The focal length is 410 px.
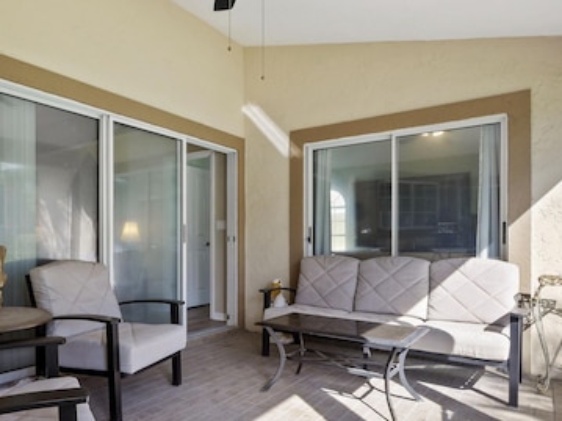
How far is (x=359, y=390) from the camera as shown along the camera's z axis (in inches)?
122

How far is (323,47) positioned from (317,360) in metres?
3.37

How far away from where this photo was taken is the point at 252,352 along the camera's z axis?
4.03m

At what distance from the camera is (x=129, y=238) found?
377 centimetres

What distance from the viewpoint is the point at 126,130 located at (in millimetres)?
3791

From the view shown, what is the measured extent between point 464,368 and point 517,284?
854 mm

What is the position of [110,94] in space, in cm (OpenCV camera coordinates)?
(-150, -100, 352)

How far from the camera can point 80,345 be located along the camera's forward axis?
2.48 m

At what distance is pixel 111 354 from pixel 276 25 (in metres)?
3.58

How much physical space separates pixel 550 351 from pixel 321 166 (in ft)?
9.01

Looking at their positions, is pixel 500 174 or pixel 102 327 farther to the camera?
pixel 500 174

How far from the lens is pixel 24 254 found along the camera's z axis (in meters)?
2.84

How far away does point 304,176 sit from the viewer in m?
4.93

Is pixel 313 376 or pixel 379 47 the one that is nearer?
pixel 313 376

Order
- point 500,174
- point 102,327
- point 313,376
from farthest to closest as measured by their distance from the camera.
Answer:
1. point 500,174
2. point 313,376
3. point 102,327

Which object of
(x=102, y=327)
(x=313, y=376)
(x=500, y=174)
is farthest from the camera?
(x=500, y=174)

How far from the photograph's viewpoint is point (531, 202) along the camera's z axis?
12.4 ft

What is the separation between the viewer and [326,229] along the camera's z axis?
484 cm

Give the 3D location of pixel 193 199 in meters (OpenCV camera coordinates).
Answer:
(-1.28, -0.14, 5.76)

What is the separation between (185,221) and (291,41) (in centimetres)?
233

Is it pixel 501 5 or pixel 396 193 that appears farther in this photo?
pixel 396 193

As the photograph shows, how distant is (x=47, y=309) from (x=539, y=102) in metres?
4.19

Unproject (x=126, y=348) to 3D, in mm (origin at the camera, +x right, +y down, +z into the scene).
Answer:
(-995, 878, 2446)
